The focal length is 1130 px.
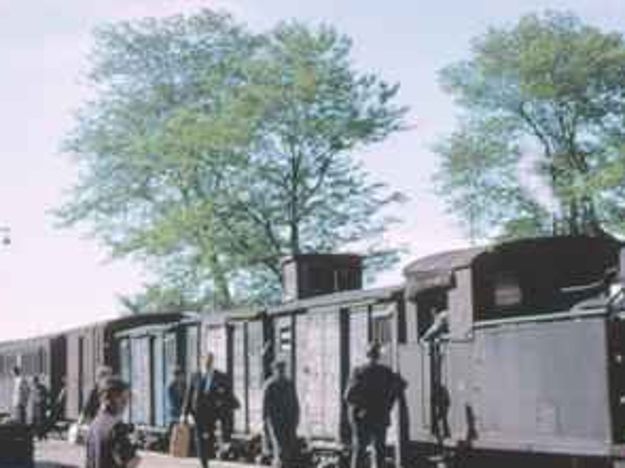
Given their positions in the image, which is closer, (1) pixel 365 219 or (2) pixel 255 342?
(2) pixel 255 342

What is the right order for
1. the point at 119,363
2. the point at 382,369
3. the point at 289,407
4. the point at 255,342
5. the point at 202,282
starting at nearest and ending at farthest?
the point at 382,369
the point at 289,407
the point at 255,342
the point at 119,363
the point at 202,282

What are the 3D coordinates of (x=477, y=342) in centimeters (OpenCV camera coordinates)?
(206, 135, 1399)

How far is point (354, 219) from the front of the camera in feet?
121

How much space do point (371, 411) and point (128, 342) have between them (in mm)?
16995

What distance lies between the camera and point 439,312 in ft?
51.9

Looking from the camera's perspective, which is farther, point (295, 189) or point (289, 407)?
point (295, 189)

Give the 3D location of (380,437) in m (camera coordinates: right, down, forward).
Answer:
(0.86, 2.60, 14.36)

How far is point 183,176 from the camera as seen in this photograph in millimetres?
36918

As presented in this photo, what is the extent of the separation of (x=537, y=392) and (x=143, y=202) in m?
27.9

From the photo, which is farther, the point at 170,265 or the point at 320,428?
the point at 170,265

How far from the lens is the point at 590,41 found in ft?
120

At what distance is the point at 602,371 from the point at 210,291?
26.6 m

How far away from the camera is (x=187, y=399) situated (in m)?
20.6

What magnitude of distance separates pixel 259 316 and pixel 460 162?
18.2 m

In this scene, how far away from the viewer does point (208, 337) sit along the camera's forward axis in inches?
972

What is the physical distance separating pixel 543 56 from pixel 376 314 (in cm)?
2178

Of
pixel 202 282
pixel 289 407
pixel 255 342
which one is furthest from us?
pixel 202 282

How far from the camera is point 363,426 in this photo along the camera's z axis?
14.4 meters

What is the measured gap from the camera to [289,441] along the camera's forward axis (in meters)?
17.2

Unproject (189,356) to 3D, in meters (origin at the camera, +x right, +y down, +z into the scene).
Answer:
(-2.80, 2.81, 26.05)

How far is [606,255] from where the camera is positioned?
14830mm

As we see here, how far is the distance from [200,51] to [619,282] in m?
28.8
